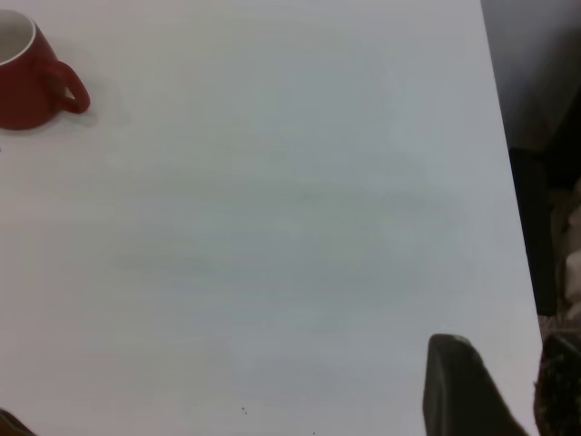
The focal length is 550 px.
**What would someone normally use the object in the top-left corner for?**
Holding drinks

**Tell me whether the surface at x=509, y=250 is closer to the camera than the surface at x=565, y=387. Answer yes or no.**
no

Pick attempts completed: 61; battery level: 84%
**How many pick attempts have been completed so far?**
61 pick attempts have been completed so far.

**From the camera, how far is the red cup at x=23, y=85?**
49.2 centimetres

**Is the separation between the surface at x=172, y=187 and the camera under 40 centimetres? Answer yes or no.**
no

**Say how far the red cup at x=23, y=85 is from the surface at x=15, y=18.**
7.0 centimetres

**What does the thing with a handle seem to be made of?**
It seems to be made of ceramic.

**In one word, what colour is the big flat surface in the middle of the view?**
White

